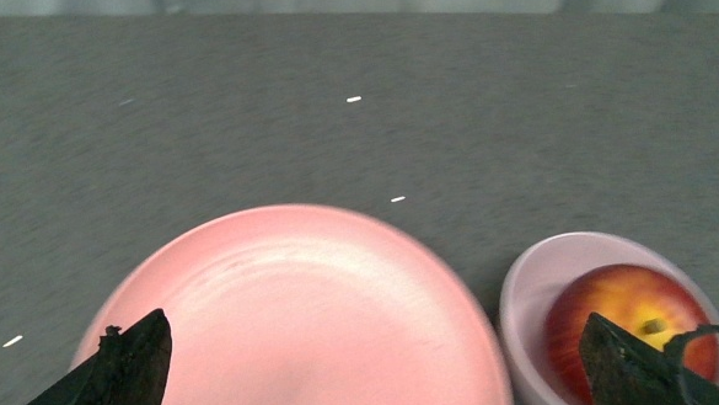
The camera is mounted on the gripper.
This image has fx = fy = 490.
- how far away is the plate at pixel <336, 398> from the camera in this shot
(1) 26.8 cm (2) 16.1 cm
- (1) 26.8 cm
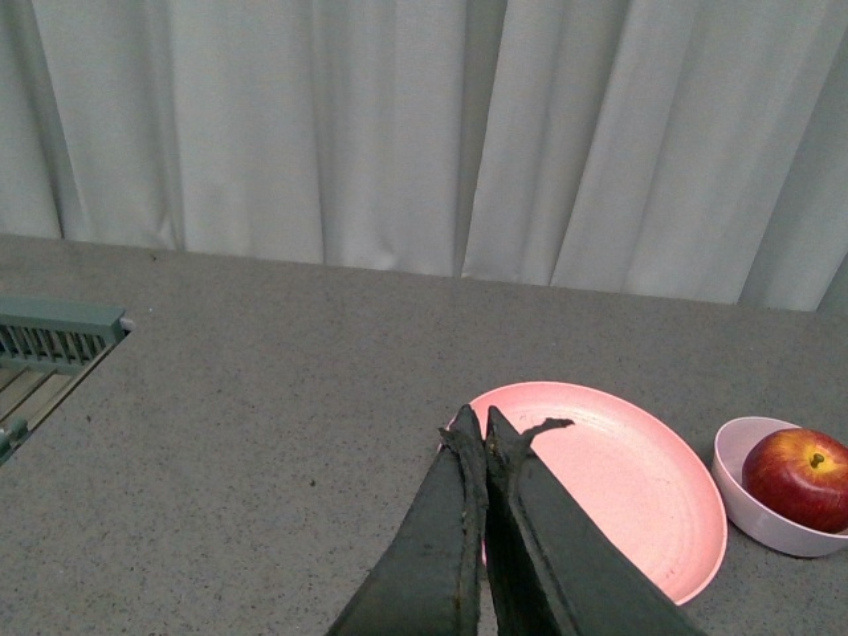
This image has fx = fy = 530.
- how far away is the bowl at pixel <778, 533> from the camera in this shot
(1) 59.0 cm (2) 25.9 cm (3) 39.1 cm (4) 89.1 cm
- (3) 39.1 cm
